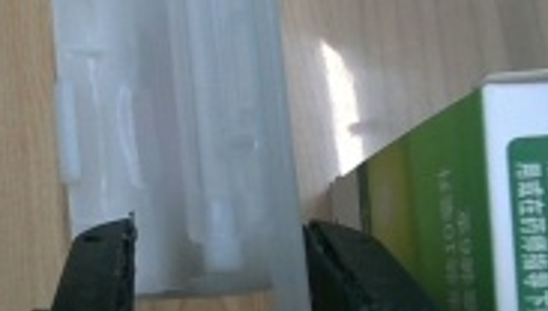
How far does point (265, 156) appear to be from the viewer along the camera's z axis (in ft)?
0.264

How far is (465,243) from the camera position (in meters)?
0.094

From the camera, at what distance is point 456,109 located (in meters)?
0.096

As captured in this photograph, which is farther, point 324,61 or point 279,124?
point 324,61

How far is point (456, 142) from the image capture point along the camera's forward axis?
96 mm

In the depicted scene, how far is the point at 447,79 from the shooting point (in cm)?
18.8

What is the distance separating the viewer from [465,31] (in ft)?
0.626

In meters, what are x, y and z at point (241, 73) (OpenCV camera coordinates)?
(-0.004, -0.010, 0.082)

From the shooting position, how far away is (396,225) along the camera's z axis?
0.403 feet

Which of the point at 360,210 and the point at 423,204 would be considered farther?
the point at 360,210

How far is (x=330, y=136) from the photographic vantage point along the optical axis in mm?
182

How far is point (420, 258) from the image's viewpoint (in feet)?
0.336

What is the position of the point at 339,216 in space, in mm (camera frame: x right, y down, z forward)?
(16, 16, 169)

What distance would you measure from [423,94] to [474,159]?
0.322 ft

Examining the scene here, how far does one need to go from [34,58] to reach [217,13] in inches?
4.43

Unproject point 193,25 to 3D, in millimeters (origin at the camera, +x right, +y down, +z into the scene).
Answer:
(-10, -16, 83)

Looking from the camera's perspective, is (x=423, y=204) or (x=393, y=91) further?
(x=393, y=91)

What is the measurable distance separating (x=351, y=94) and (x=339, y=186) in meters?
0.030

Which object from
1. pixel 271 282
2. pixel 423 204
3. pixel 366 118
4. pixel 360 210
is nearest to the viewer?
pixel 271 282

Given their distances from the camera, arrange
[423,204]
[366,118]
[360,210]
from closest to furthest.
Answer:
[423,204] < [360,210] < [366,118]

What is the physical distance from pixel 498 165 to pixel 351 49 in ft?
0.342
